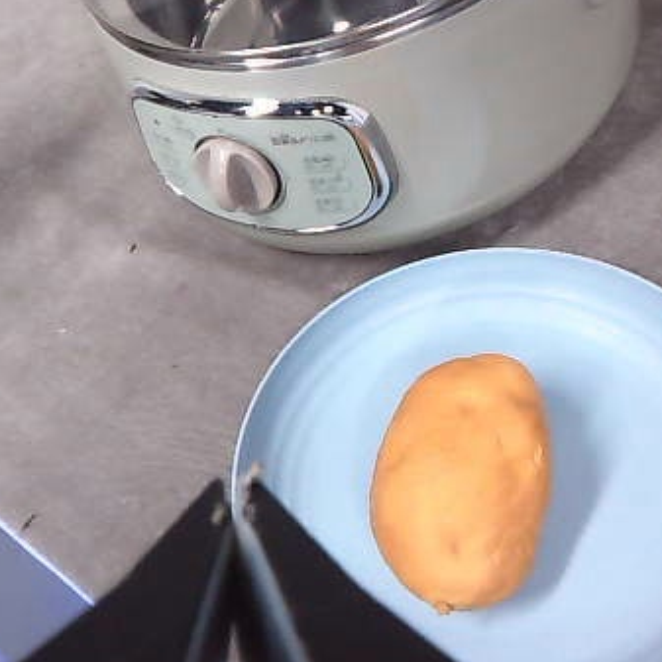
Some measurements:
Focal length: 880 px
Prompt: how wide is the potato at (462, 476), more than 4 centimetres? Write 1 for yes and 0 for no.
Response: 1

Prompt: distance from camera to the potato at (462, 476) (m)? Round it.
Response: 0.30 metres

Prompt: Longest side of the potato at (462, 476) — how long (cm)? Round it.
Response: 9 centimetres

